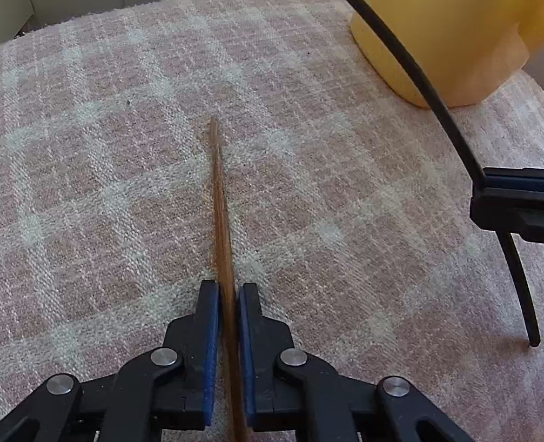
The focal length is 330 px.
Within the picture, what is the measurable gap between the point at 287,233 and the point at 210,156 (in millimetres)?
46

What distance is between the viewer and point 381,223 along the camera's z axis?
150mm

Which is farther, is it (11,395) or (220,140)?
(220,140)

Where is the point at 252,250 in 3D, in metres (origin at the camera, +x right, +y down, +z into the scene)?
(-0.008, 0.012, 0.130)

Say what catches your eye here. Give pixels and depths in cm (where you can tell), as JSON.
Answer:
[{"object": "brown chopstick", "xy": [221, 202], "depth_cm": 13.2}, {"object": "black chopstick", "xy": [386, 29]}, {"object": "checked cloth", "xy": [35, 192], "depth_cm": 11.4}, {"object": "yellow holder", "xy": [456, 2], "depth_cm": 11.7}]

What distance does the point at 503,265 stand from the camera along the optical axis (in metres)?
0.165

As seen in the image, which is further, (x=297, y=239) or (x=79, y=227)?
(x=297, y=239)

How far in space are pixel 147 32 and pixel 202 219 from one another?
12.0 centimetres

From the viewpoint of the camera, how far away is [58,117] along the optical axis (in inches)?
5.04

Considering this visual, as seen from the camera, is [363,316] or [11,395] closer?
[11,395]

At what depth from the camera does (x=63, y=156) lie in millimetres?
123

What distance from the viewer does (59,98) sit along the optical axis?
0.131 metres

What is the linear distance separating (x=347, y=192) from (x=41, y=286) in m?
0.136

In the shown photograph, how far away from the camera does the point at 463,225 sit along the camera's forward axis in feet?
0.543

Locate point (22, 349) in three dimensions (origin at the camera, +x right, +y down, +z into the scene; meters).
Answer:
(-0.091, 0.050, 0.092)

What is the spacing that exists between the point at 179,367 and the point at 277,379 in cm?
2.5

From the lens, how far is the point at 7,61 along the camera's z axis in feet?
0.425

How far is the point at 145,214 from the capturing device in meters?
0.124
